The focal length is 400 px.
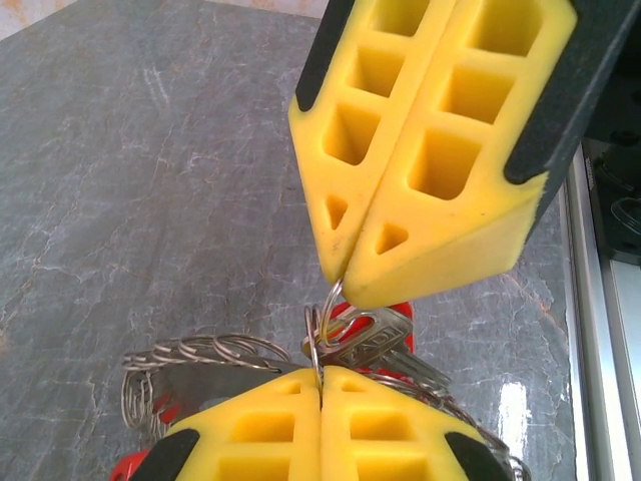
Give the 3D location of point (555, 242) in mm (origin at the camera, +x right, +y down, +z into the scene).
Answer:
(194, 0, 317)

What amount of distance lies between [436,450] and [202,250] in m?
0.272

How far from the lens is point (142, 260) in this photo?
301 mm

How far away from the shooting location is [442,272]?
74 millimetres

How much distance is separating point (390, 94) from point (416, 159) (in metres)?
0.018

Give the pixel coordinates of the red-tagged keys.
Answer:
(369,336)

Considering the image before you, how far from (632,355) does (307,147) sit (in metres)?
0.294

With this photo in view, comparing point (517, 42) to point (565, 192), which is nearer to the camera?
point (517, 42)

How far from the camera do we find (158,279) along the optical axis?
11.42 inches

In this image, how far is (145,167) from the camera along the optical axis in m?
0.368

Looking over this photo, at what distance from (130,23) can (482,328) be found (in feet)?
2.010

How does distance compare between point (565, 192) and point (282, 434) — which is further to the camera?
point (565, 192)

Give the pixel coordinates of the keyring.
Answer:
(200, 353)

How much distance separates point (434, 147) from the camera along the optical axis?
70mm

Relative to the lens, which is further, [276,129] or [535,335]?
[276,129]

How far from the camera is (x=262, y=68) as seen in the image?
486 millimetres

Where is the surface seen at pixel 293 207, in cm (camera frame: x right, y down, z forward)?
(-1.8, -2.9, 33.7)

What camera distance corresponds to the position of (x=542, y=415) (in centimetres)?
23.3

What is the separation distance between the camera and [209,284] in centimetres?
28.8
